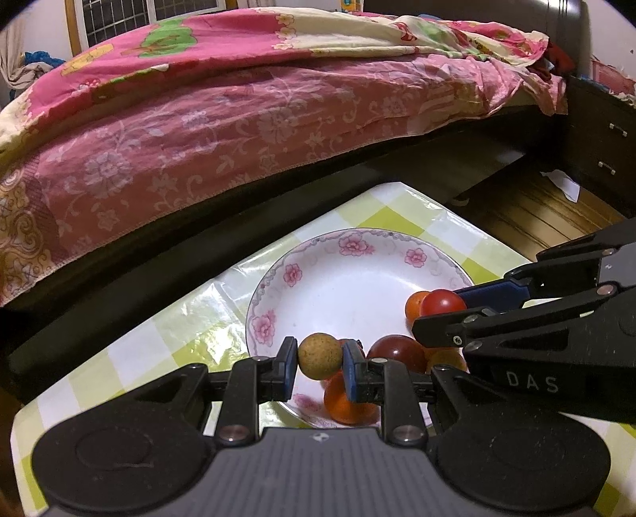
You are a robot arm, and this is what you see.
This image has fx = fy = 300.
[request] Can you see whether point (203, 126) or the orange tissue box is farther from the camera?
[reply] I can't find the orange tissue box in this picture.
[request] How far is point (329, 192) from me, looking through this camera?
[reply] 12.9 inches from the camera.
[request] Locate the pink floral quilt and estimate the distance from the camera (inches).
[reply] (239, 100), 9.1 inches
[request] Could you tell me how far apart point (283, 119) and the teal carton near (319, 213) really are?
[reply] I don't see the teal carton anywhere in the frame.
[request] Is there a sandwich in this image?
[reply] no
